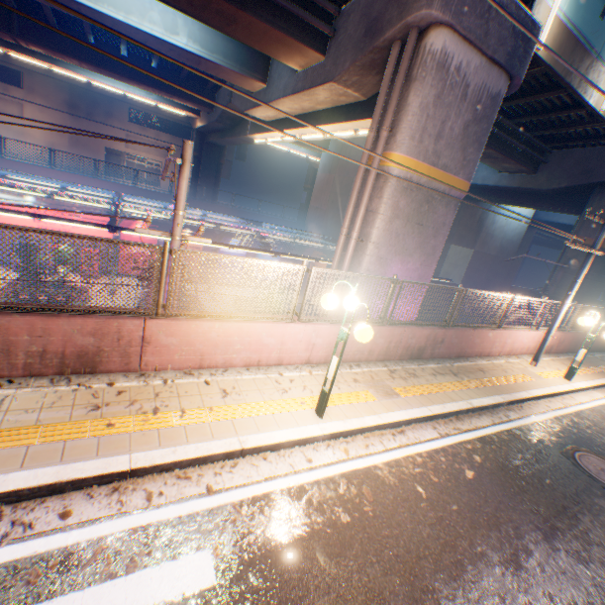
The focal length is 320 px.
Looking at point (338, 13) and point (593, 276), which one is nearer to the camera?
point (338, 13)

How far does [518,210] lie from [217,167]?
2951 cm

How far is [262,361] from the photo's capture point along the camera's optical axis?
6.53m

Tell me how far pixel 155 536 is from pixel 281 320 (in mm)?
3766

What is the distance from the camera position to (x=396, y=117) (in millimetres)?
7977

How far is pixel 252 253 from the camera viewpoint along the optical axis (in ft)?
98.8

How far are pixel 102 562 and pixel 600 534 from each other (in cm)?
684

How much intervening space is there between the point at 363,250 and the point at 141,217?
2171cm

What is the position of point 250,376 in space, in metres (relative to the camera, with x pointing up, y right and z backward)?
(-1.44, -1.01, -6.18)

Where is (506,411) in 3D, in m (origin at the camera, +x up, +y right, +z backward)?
(-2.71, 5.08, -7.80)

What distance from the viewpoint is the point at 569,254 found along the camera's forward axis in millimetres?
16075

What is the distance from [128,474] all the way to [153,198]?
25.2 metres

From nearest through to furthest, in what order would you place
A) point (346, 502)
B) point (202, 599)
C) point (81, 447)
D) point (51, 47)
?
point (202, 599), point (81, 447), point (346, 502), point (51, 47)

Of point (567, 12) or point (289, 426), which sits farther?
point (567, 12)

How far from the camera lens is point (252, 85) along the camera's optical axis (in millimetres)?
15125

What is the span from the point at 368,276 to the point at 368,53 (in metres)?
6.26

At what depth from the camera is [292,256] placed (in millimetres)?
16526

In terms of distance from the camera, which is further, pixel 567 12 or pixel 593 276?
pixel 593 276

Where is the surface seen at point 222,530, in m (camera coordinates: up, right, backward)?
(-2.56, -0.90, -3.59)

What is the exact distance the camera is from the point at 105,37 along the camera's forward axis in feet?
62.0

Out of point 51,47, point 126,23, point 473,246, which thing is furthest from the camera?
point 473,246

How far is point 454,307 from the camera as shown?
343 inches

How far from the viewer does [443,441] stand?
6.09m
